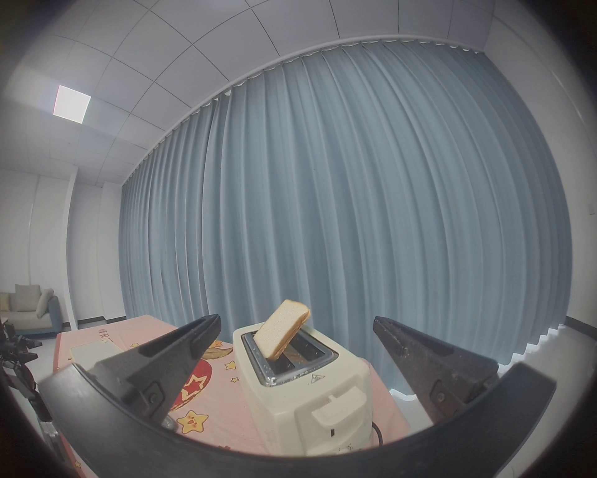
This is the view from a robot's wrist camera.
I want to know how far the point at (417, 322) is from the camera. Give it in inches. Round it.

28 in

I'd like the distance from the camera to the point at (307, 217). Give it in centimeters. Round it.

93 cm

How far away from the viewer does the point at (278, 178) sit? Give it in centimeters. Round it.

102 cm

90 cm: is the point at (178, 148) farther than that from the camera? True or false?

True

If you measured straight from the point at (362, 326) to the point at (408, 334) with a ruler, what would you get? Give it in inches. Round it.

37 in

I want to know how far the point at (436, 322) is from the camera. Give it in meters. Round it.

0.67 m

